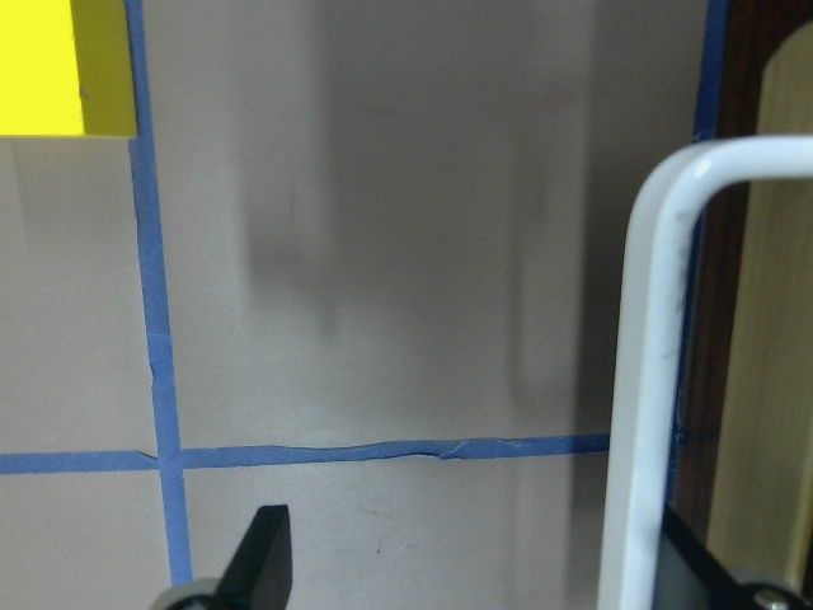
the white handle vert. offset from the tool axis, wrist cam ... 8.7 cm up
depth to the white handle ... 14.2 cm
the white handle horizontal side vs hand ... right
